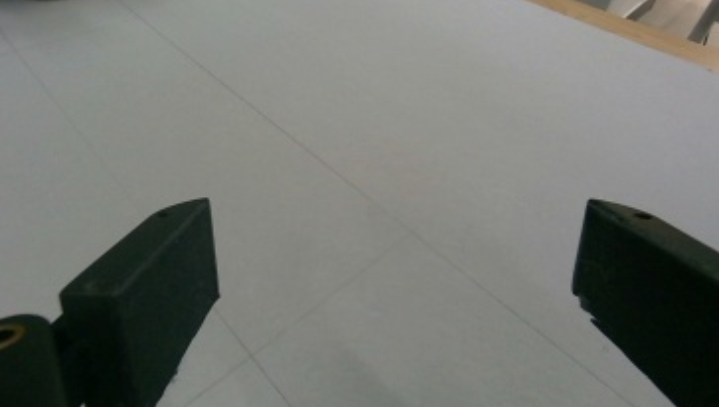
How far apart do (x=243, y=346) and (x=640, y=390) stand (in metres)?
0.154

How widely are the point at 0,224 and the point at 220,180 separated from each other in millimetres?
104

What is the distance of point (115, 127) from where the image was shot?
0.255 meters

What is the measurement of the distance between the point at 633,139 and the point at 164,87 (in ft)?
1.008

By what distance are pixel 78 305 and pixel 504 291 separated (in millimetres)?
170

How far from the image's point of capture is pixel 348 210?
22.1cm

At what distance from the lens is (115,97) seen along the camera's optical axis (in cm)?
27.4

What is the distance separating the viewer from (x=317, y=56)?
324 millimetres

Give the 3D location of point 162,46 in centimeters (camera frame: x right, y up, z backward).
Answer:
(-15.0, 12.0, -32.2)

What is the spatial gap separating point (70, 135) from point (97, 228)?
80 mm

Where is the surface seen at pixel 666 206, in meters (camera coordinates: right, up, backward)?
(0.167, -0.002, -0.233)

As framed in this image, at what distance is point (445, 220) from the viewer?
219 mm

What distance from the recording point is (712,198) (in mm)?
238

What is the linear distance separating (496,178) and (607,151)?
3.16 inches

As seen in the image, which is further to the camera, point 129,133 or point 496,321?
point 129,133

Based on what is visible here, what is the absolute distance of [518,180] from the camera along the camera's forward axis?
24.1 centimetres

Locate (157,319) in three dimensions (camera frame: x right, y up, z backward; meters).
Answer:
(-0.034, -0.019, -0.072)

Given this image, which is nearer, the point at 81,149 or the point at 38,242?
the point at 38,242

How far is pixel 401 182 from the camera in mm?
236

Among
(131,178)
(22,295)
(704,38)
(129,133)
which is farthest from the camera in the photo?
(704,38)

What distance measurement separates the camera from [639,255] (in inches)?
3.08

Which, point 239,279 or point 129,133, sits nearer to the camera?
point 239,279

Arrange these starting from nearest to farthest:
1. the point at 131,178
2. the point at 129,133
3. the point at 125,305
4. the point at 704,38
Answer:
the point at 125,305 → the point at 131,178 → the point at 129,133 → the point at 704,38
